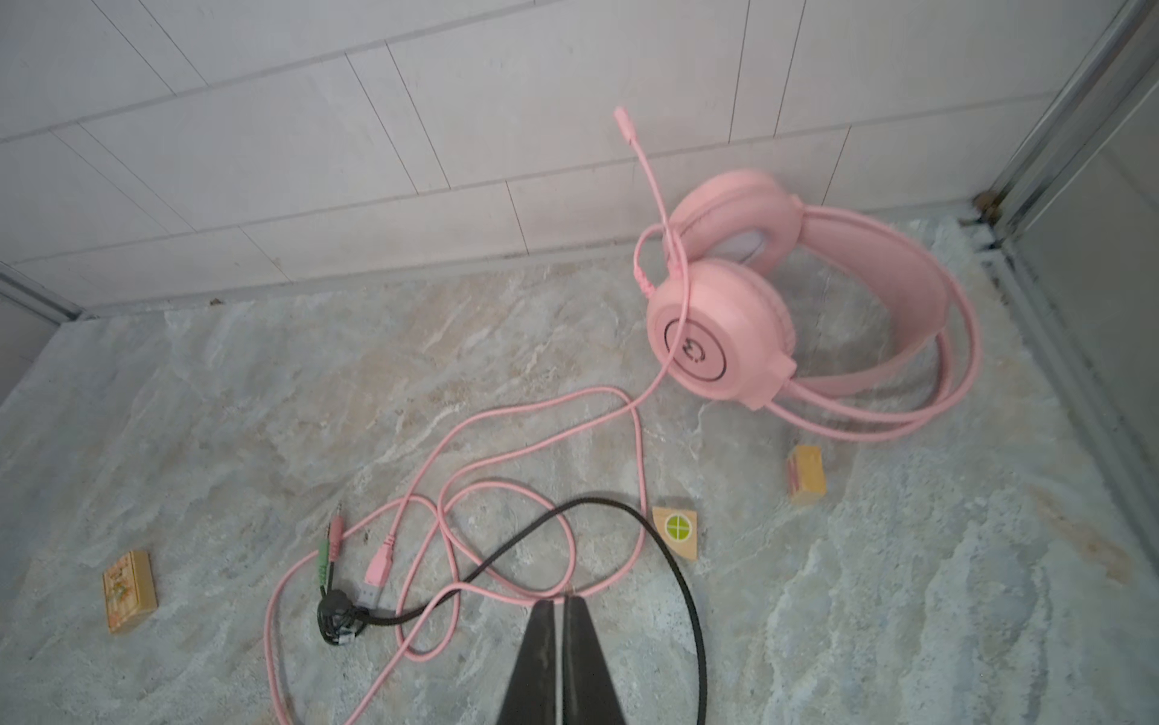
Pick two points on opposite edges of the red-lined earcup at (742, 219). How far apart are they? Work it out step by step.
Actual span ≈ 9.7 cm
Edge pixels: (677, 207), (800, 231)
Apparent span = √((800 − 677)² + (231 − 207)²) = 125 px
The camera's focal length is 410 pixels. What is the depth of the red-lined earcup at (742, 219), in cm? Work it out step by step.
Distance = focal length × actual span ÷ apparent span = 410 × 9.7 ÷ 125 = 31.8 cm
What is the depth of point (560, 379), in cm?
37.3
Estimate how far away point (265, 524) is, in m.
0.368
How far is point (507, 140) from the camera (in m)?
0.380
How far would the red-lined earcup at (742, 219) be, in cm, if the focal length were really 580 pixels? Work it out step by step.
Distance = focal length × actual span ÷ apparent span = 580 × 9.7 ÷ 125 = 45.0 cm
